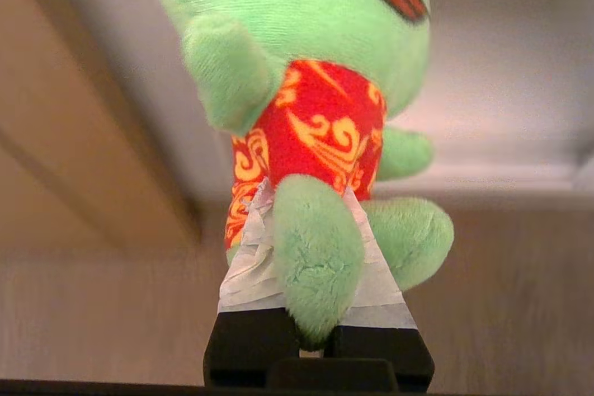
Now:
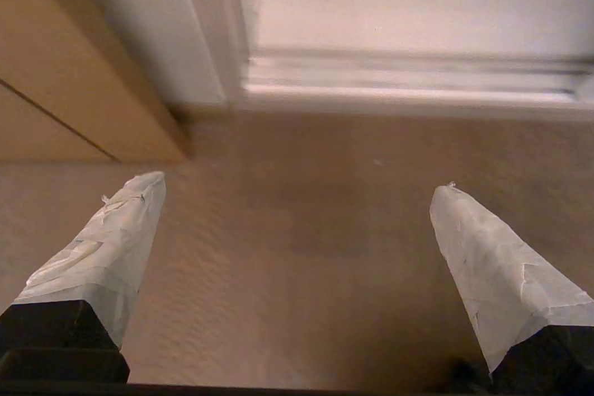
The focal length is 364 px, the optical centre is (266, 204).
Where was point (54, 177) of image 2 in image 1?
[61, 272]
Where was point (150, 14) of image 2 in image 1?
[166, 109]
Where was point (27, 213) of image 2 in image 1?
[27, 311]
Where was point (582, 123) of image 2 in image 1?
out of view
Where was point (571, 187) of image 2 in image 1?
out of view
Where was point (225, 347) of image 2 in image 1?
out of view
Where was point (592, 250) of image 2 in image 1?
out of view
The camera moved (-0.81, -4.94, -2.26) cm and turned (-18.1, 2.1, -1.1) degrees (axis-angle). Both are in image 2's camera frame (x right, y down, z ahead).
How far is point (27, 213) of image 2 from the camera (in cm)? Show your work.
Same point in image 1: (27, 311)
Lens distortion: small
Corrected for the turn = (27, 311) rotated by (18.1, -2.1, 1.1) degrees = (16, 190)
Disparity in y = 190 − 213 = -23 px
Pixels from centre = 190 − 204 = -14 px
Depth = (focal length × move down − pixels from centre × move ahead) / disparity = (364 × (-4.94) − (-14) × (-2.26)) / (-23) = (-1798.16 − 31.64) / (-23) = -1829.8 / (-23) = 79.6 cm
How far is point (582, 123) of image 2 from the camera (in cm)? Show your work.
Same point in image 1: out of view, so can't triangulate
Depth by eye ≈ 81.2 cm
